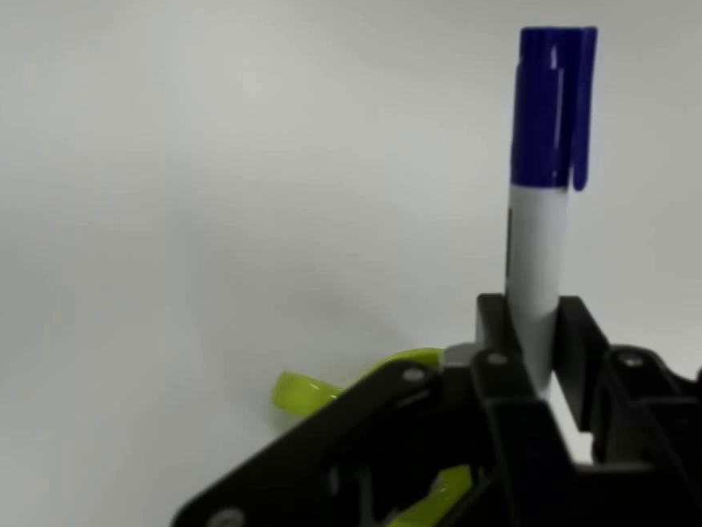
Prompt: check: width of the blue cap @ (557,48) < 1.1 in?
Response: yep

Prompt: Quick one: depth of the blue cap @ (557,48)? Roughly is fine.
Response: 5 in

